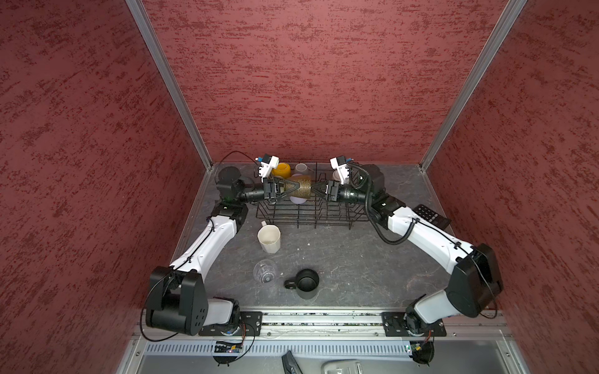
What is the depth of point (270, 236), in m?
0.903
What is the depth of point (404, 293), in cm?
82.7
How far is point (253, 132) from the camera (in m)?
1.116
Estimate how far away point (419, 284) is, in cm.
84.6
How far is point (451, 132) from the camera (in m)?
1.062
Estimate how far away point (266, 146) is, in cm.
118.5
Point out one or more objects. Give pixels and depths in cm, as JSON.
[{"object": "black mug", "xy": [306, 282], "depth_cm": 83.4}, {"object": "grey white mug", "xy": [302, 167], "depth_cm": 105.1}, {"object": "clear glass cup", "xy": [265, 271], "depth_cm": 86.2}, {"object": "cream white mug", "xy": [269, 236], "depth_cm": 90.2}]
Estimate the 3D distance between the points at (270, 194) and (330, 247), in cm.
43.0
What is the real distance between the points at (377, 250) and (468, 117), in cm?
68.2
